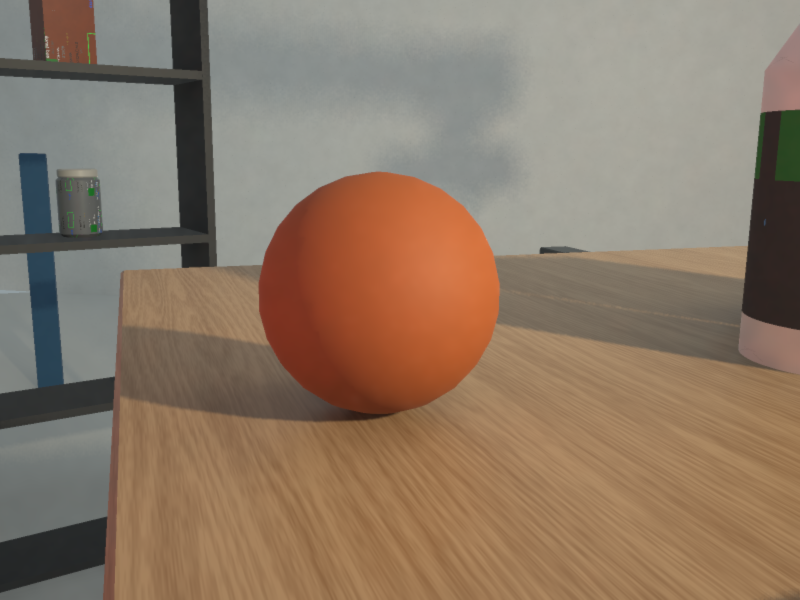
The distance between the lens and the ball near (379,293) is 18.3 centimeters.
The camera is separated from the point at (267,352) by 28.2 centimeters.
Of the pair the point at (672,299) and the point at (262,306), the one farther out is the point at (672,299).
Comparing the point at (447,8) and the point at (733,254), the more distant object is the point at (447,8).
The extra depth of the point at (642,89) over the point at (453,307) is 326.9 centimeters.
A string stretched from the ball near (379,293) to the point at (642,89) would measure 357.8 centimeters.
